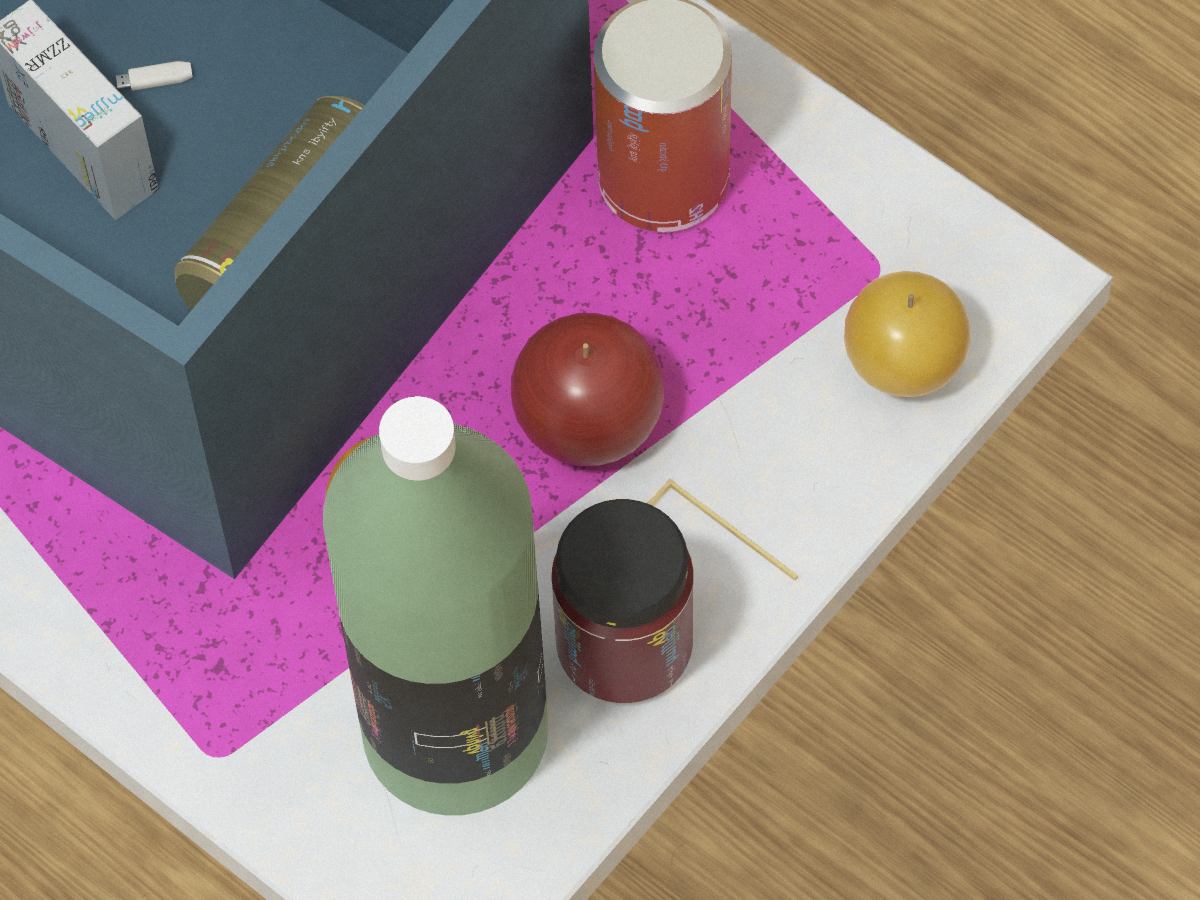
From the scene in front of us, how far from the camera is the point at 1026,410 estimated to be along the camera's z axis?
2.922m

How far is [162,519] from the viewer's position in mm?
1928

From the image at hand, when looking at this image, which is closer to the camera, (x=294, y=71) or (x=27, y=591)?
(x=27, y=591)

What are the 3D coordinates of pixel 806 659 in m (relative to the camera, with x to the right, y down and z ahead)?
(0.146, 0.148, 2.836)

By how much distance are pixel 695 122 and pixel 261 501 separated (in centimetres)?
27.5

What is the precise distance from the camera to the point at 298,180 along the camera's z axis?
6.405 feet

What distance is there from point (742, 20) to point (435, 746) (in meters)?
1.368

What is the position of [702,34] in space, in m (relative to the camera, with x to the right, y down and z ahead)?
(0.049, -0.199, 1.923)

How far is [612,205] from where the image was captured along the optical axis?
6.595 ft

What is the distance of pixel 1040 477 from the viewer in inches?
114.07

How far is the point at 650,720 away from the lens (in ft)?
6.223

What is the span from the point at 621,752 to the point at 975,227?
1.095 feet

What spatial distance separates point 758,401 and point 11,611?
0.376m

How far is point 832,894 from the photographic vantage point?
9.046 feet

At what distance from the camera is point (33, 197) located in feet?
6.651

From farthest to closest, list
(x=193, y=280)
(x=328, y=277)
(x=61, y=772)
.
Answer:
(x=61, y=772), (x=193, y=280), (x=328, y=277)

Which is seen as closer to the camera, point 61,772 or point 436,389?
point 436,389
